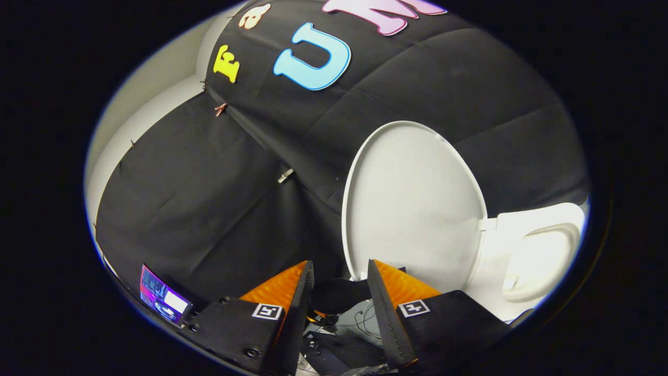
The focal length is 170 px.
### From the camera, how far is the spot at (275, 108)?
78.9 cm

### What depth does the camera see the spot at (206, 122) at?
89.2 cm

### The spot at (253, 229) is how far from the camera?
85.0 cm

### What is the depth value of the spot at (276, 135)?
91.6 cm

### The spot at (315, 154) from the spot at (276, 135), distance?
26.5 cm

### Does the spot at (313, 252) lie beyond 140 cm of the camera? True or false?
false

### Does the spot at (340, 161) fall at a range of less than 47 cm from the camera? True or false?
false

